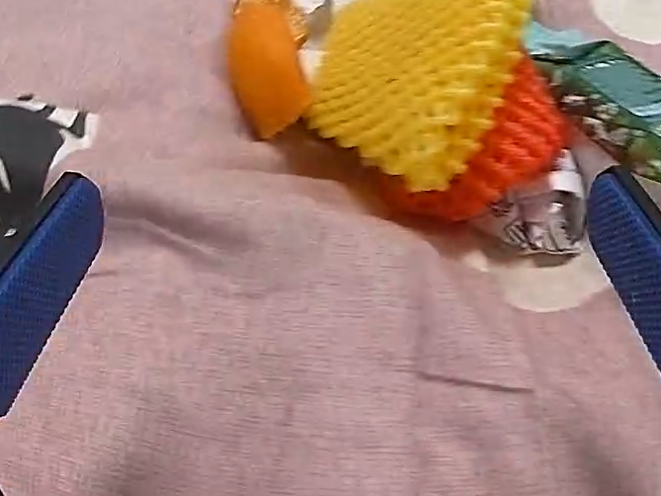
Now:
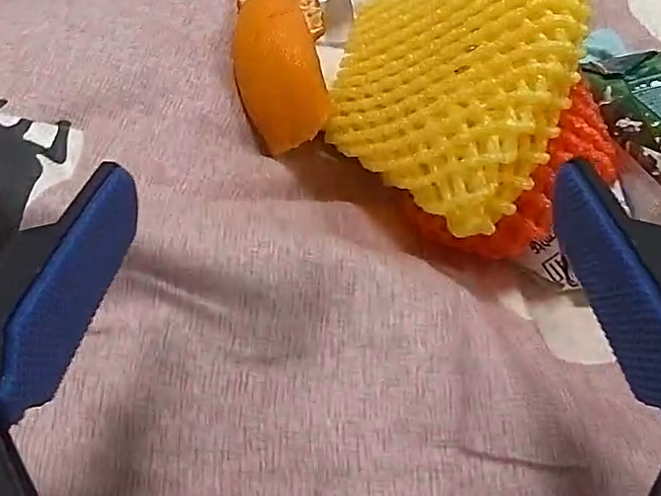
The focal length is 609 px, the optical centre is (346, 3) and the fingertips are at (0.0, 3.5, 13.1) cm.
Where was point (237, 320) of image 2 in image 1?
[225, 261]
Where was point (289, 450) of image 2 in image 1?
[267, 369]
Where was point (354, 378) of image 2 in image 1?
[323, 311]
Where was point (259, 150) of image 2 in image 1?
[251, 135]
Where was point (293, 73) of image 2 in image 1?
[278, 68]
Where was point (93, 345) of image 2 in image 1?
[101, 285]
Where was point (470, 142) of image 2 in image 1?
[420, 110]
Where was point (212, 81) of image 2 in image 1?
[211, 79]
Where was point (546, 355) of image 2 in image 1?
[503, 302]
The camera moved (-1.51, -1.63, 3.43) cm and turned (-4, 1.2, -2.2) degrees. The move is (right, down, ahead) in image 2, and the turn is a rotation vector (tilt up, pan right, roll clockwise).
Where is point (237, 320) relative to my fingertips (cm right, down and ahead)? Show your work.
Same point in image 1: (225, 261)
Lens distortion: too large to triangulate
Depth ≈ 13.6 cm
Right of the camera ≈ -2.7 cm
Down from the camera ≈ 8.0 cm
From the fingertips = (right, down, depth) − fingertips = (-2.7, 8.0, 13.6) − (0.0, 3.5, 13.1) = (-2.7, 4.5, 0.5) cm
Between the fingers? no
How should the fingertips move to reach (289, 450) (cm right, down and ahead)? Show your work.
Same point in image 1: (267, 369)
Lens distortion: too large to triangulate
Depth ≈ 11.3 cm
Right of the camera ≈ -1.3 cm
Down from the camera ≈ 10.4 cm
From the fingertips = (right, down, depth) − fingertips = (-1.3, 10.4, 11.3) − (0.0, 3.5, 13.1) = (-1.3, 6.9, -1.8) cm
Between the fingers? no
